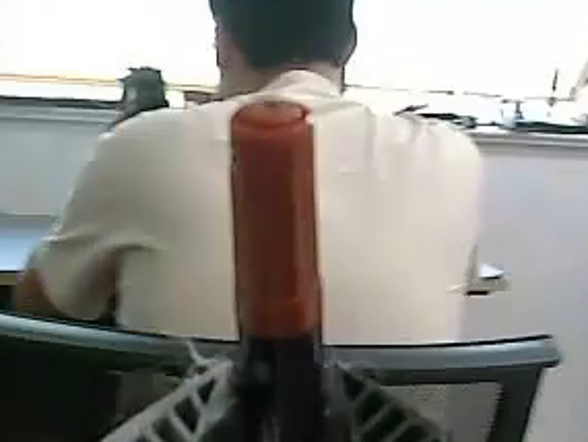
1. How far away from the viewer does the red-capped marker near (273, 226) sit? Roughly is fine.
114 mm
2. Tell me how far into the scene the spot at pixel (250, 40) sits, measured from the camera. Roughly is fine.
1062 mm
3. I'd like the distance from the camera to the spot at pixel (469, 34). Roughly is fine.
2379 mm
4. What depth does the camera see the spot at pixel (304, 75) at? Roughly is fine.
1058 mm
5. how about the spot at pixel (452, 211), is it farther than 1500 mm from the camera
no
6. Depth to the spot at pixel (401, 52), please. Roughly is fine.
2373 mm
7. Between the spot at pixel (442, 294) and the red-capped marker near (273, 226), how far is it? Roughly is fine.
871 mm
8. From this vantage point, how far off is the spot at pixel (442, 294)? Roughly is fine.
968 mm
